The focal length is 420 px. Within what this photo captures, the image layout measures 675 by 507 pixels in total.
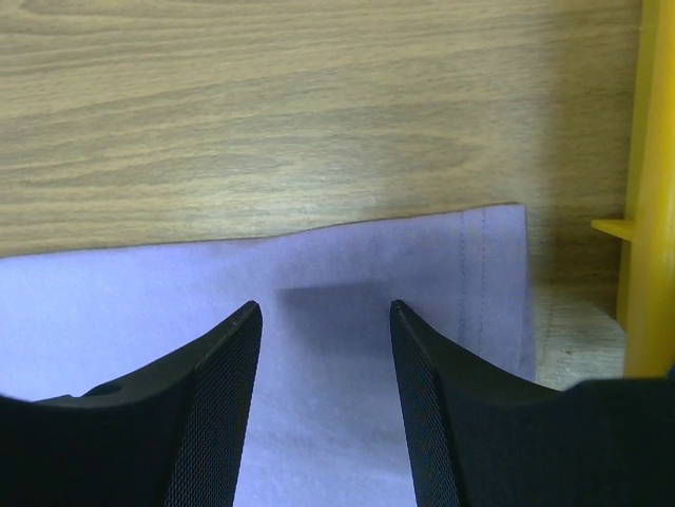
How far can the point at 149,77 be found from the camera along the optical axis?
0.16 metres

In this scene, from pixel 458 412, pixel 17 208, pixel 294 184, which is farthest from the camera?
pixel 17 208

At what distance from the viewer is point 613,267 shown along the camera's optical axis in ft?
0.43

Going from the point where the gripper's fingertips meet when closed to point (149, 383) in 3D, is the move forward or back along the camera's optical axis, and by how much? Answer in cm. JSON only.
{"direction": "back", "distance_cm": 7.0}

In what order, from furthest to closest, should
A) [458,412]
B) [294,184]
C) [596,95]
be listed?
[294,184] → [596,95] → [458,412]

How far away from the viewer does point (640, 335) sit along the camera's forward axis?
0.261 feet

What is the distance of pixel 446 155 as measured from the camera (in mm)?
140

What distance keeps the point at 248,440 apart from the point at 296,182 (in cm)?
11.3

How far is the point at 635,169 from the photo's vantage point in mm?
115

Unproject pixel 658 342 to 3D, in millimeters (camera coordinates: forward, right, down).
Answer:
(76, 59, 16)

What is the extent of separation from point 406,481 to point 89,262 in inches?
6.55

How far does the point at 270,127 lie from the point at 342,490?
14.9 centimetres

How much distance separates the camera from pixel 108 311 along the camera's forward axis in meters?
0.19

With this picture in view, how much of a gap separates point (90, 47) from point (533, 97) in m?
0.17

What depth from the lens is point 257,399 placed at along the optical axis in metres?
0.17

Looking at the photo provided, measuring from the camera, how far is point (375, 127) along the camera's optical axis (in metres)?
0.14

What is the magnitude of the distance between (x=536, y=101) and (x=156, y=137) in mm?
142

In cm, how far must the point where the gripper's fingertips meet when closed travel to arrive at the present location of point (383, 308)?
2.3

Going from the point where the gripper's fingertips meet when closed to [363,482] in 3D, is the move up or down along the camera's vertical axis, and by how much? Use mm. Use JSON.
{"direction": "down", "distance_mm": 73}

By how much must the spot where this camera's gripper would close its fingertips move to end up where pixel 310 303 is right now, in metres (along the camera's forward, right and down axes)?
(0.012, -0.006, -0.001)

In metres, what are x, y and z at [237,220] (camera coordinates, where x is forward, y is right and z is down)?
(0.165, -0.041, -0.014)

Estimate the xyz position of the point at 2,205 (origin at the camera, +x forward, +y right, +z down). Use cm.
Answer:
(19.6, -16.2, -2.4)

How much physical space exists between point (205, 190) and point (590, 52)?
14.1 cm

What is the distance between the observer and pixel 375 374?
0.16 metres

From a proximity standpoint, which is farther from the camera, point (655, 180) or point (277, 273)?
point (277, 273)

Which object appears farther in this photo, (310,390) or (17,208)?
(17,208)

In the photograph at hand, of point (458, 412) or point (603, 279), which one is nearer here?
point (458, 412)
